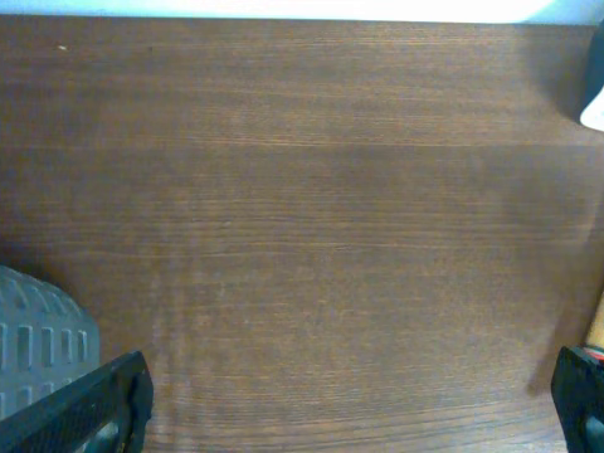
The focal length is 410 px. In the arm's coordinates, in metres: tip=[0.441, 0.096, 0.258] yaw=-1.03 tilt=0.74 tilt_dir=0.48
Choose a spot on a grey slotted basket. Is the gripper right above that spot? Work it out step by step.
Grey slotted basket: at (24, 334)
Spot straight below the gripper: (335, 351)
Error right in the image ≈ -0.180 m
Error up in the image ≈ 0.010 m
Image right, in the arm's axes = (cos(yaw), sin(yaw)) = (cos(-1.03), sin(-1.03)) = (0.515, -0.857)
Image up, in the arm's axes = (-sin(yaw), cos(yaw)) = (0.857, 0.515)
Move = error right × image right + error up × image up = -0.180 × (0.515, -0.857) + 0.010 × (0.857, 0.515) = (-0.084, 0.159) m
New position = tip + move = (0.441, 0.096) + (-0.084, 0.159) = (0.357, 0.255) m
Length of the move = √((-0.084)² + 0.159²) = 0.180 m
Lined up (within 0.02 m)? 0.180 ≥ 0.02, so no
